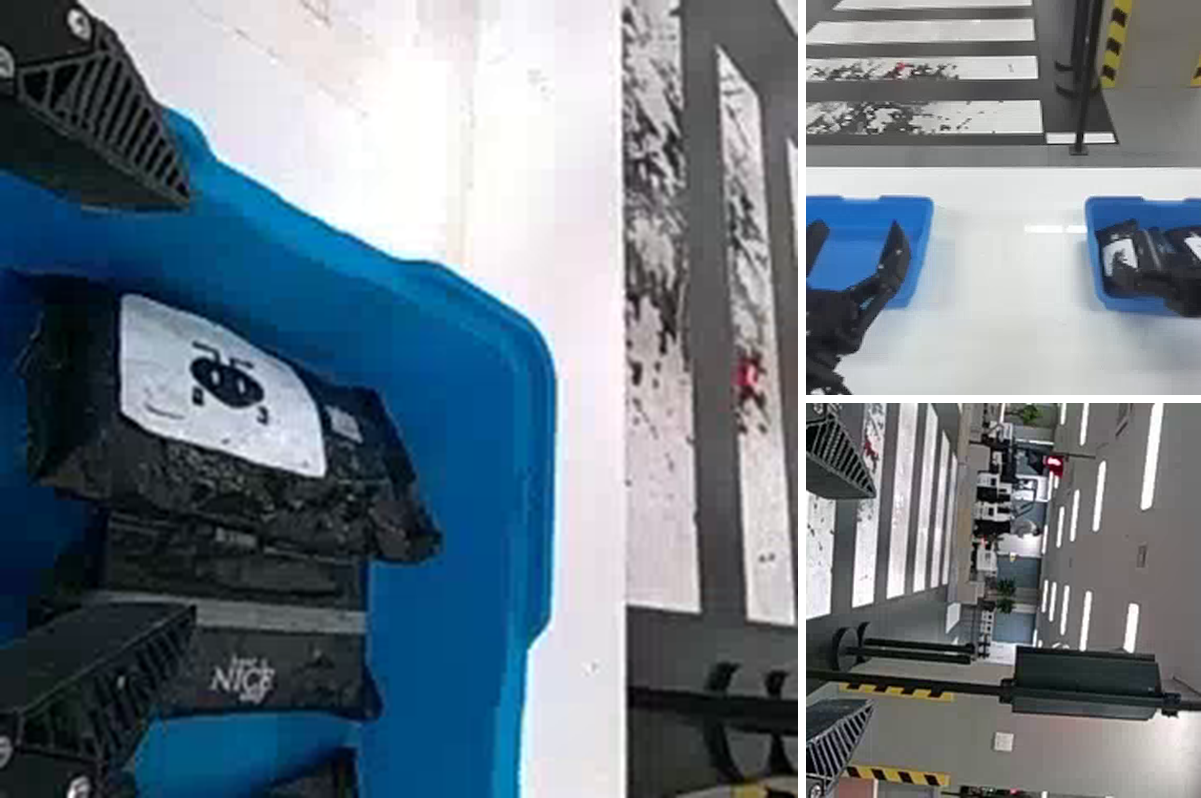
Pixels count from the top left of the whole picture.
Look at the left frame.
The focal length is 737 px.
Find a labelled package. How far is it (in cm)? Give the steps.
Position in the image: (221, 407)
Endpoints: (20, 372), (413, 484)
Apparent size = √((413 - 20)² + (484 - 372)²) = 409 px
True size ≈ 12.9 cm
Depth = focal length · true size / apparent size = 737 · 12.9 / 409 = 23.2 cm
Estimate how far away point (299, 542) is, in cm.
24.3
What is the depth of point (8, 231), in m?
0.216
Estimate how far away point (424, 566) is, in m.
0.292
